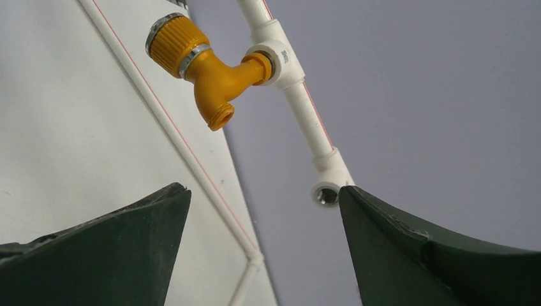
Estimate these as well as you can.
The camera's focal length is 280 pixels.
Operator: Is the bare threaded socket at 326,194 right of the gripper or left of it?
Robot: Right
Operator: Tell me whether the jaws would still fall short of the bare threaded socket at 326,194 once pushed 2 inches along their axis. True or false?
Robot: True
